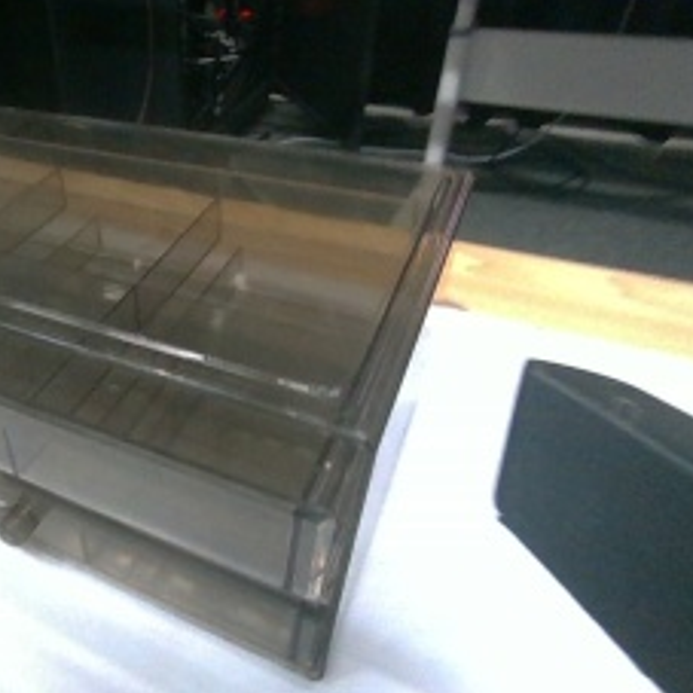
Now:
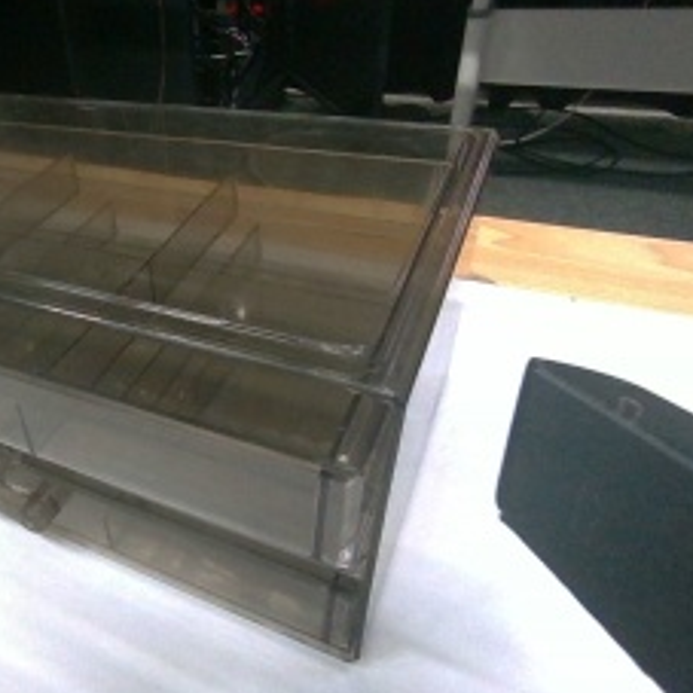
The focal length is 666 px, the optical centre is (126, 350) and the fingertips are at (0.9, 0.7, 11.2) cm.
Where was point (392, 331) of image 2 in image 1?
[367, 373]
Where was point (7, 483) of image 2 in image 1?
out of view
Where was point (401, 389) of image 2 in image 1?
[373, 432]
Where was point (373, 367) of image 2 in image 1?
[348, 411]
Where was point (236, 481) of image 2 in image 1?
[213, 513]
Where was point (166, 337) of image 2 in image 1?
[145, 369]
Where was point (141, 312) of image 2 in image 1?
[121, 343]
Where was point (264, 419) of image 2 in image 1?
[238, 453]
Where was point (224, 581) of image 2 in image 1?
[194, 597]
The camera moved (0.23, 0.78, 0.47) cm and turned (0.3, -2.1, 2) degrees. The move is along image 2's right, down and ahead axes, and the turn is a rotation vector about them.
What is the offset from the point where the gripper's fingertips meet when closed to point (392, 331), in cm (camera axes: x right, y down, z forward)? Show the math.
Same point in image 1: (367, 373)
Lens distortion: small
Corrected for the turn = (367, 373) rotated by (-0.3, 2.1, -2) degrees = (396, 368)
Shift in y = 368 - 331 = 37 px
Pixels from centre = 368 - 350 = 18 px
Depth = (focal length * move down - pixels from centre * move ahead) / shift = (666 * 0.78 - 18 * 0.47) / 37 = (519.48 - 8.46) / 37 = 511.02 / 37 = 13.8 cm
Right of the camera = (x - centre x) * depth / focal length = (392 - 126) * 13.8 / 666 = 5.5 cm
Down from the camera = (y - centre y) * depth / focal length = (331 - 350) * 13.8 / 666 = -0.4 cm
From the fingertips = (right, down, depth) - fingertips = (5.5, -0.4, 13.8) - (0.9, 0.7, 11.2) = (4.6, -1.1, 2.6) cm
Would the fingertips close on that exact spot? no
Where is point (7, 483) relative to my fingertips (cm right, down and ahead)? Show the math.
Same point in image 1: out of view, so can't triangulate
Depth ≈ 22.9 cm
Right of the camera = (x - centre x) * depth / focal length = (7 - 126) * 22.9 / 666 = -4.1 cm
Down from the camera = (y - centre y) * depth / focal length = (483 - 350) * 22.9 / 666 = 4.6 cm
From the fingertips = (right, down, depth) - fingertips = (-4.1, 4.6, 22.9) - (0.9, 0.7, 11.2) = (-5.0, 3.9, 11.7) cm
Would the fingertips close on that exact spot? no
